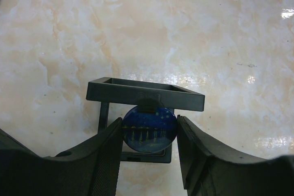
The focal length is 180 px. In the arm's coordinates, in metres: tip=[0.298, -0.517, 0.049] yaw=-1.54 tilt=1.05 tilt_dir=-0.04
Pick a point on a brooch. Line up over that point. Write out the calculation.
Brooch: pixel (150, 130)
Spot straight below the gripper: (152, 120)
Gap right in the image: about -0.003 m
Gap up in the image: about -0.007 m
Image right, in the arm's axes = (cos(yaw), sin(yaw)) = (cos(-1.54), sin(-1.54)) = (0.031, -1.000)
Image up, in the arm's axes = (-sin(yaw), cos(yaw)) = (1.000, 0.031)
Move = gap right * image right + gap up * image up = -0.003 * (0.031, -1.000) + (-0.007) * (1.000, 0.031) = (-0.007, 0.003) m
New position = tip + move = (0.298, -0.517) + (-0.007, 0.003) = (0.291, -0.514) m
Distance to move = sqrt((-0.007)^2 + 0.003^2) = 0.008 m
Lined up before the move (within 0.02 m)? 0.008 < 0.02, so yes
